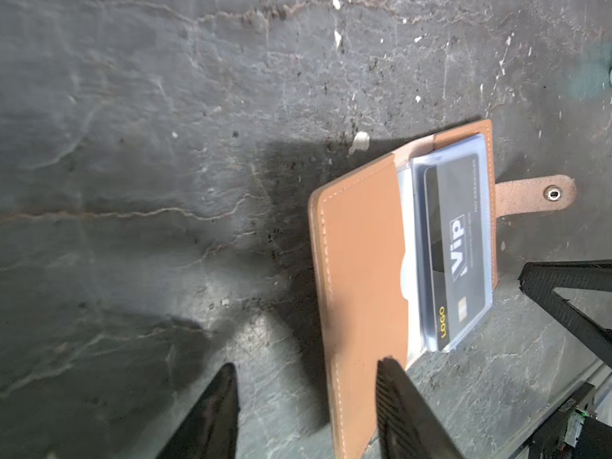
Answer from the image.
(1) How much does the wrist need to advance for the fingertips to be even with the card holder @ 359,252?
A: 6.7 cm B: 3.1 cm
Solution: B
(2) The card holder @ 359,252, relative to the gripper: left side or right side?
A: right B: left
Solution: A
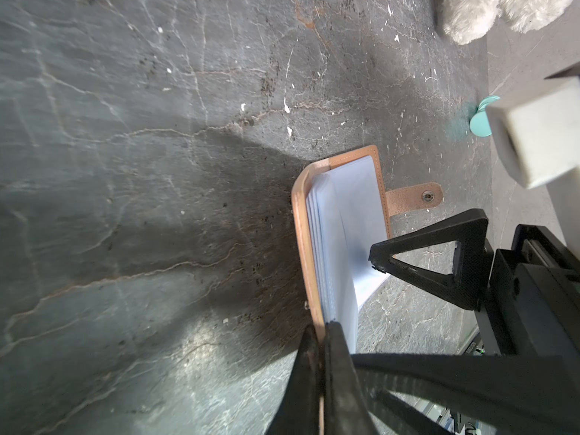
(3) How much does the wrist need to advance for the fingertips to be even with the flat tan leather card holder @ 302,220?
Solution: 1.2 cm
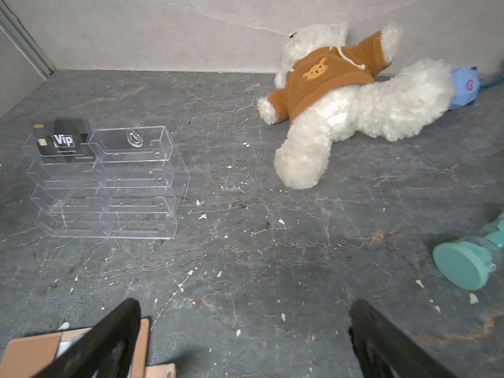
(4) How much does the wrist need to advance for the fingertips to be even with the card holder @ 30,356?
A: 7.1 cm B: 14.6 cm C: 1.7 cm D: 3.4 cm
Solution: A
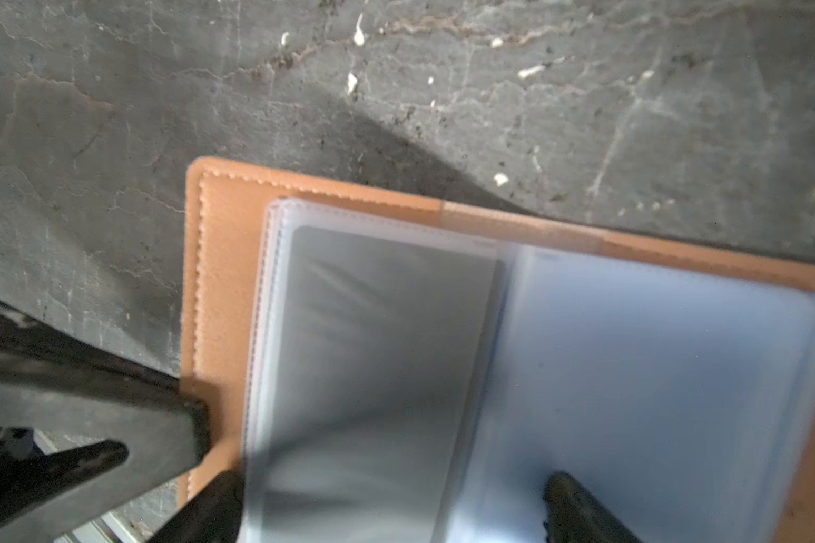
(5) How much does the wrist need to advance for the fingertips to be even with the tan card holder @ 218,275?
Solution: 1.4 cm
